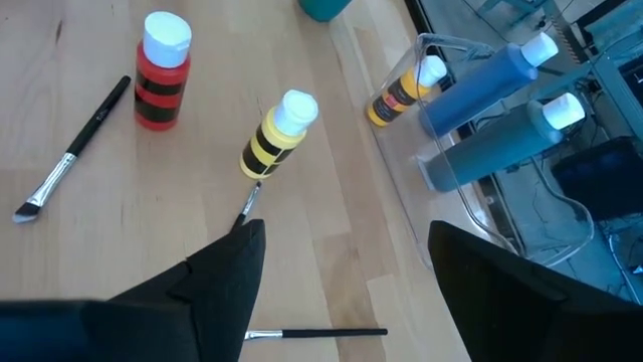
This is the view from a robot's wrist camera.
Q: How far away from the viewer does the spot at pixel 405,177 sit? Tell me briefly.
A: Relative to the camera, the spot at pixel 405,177 sits at a depth of 398 millimetres.
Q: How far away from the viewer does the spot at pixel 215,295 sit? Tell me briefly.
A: Relative to the camera, the spot at pixel 215,295 sits at a depth of 67 millimetres.
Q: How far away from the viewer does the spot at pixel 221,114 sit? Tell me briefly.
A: Relative to the camera, the spot at pixel 221,114 sits at a depth of 310 millimetres.
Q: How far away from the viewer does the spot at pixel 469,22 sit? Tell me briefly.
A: Relative to the camera, the spot at pixel 469,22 sits at a depth of 2800 millimetres.
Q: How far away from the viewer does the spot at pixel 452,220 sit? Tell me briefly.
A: Relative to the camera, the spot at pixel 452,220 sits at a depth of 409 millimetres.
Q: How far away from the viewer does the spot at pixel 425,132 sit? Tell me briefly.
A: Relative to the camera, the spot at pixel 425,132 sits at a depth of 453 millimetres.
